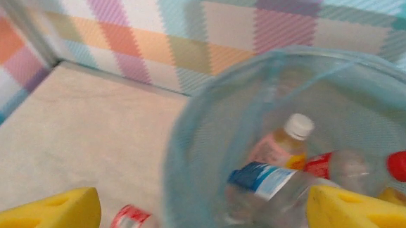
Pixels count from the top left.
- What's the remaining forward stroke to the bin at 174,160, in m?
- About 0.127 m
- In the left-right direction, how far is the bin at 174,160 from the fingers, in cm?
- 2.2 cm to the left
